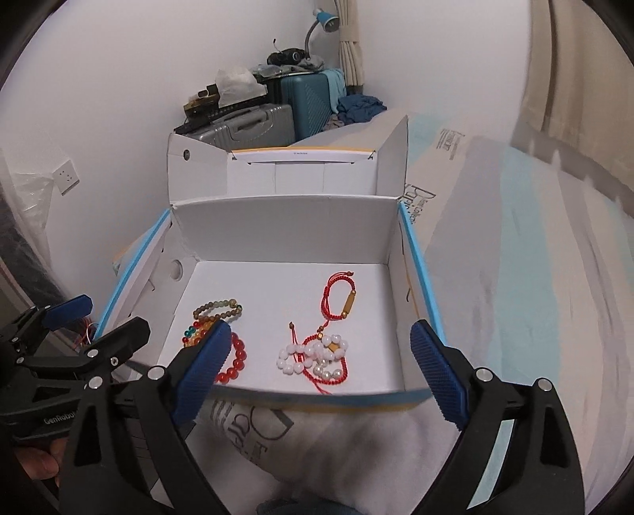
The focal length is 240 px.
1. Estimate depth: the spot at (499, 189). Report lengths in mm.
584 mm
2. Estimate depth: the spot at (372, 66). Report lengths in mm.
964 mm
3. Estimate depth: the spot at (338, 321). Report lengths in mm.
311 mm
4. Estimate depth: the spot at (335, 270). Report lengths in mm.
372 mm
